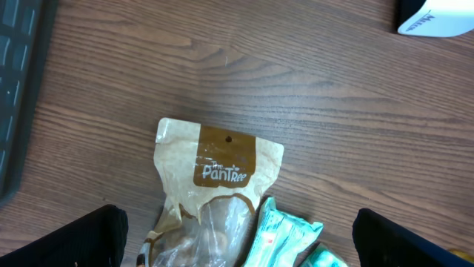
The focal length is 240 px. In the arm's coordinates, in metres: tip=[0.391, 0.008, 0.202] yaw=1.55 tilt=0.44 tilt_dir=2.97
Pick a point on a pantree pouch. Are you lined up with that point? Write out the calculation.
Pantree pouch: at (218, 164)
Spot straight below the gripper: (225, 163)
Offset right in the picture: about -0.008 m
Offset up in the picture: about -0.001 m
Picture right, in the arm's axes = (cos(yaw), sin(yaw)) = (cos(1.55), sin(1.55)) = (0.021, 1.000)
Picture up, in the arm's axes = (-sin(yaw), cos(yaw)) = (-1.000, 0.021)
Move = offset right * picture right + offset up * picture up = -0.008 * (0.021, 1.000) + (-0.001) * (-1.000, 0.021) = (0.001, -0.008) m
Target = tip + move = (0.391, 0.008) + (0.001, -0.008) = (0.392, 0.000) m
Distance to move = sqrt(0.001^2 + (-0.008)^2) = 0.008 m
Lined up (within 0.02 m)? 0.008 < 0.02, so yes
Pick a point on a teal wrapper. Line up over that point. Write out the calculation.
Teal wrapper: at (285, 234)
Spot straight below the gripper: (225, 163)
Offset right in the picture: about 0.071 m
Offset up in the picture: about -0.085 m
Picture right, in the arm's axes = (cos(yaw), sin(yaw)) = (cos(1.55), sin(1.55)) = (0.021, 1.000)
Picture up, in the arm's axes = (-sin(yaw), cos(yaw)) = (-1.000, 0.021)
Move = offset right * picture right + offset up * picture up = 0.071 * (0.021, 1.000) + (-0.085) * (-1.000, 0.021) = (0.086, 0.069) m
Target = tip + move = (0.391, 0.008) + (0.086, 0.069) = (0.477, 0.077) m
Distance to move = sqrt(0.086^2 + 0.069^2) = 0.110 m
Lined up before the move (within 0.02 m)? 0.110 >= 0.02, so no
